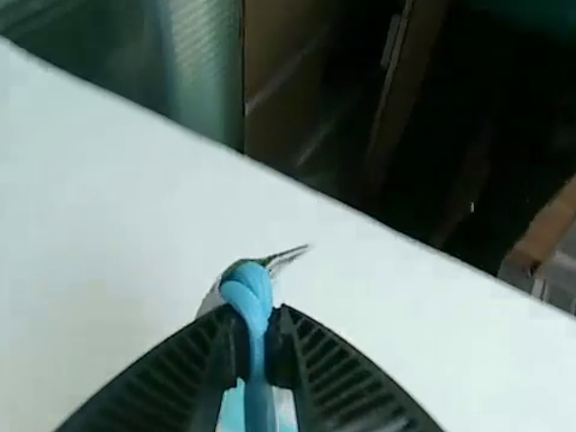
depth order pixel x=296, y=148 vs pixel x=39, y=112 - farther: pixel x=296, y=148
pixel x=161, y=290 camera distance (mm): 454
line length pixel x=368, y=196 to pixel x=161, y=290 (mm): 1370
farther one between pixel x=382, y=338 and pixel x=368, y=196: pixel x=368, y=196
pixel x=352, y=408 depth value (mm): 95
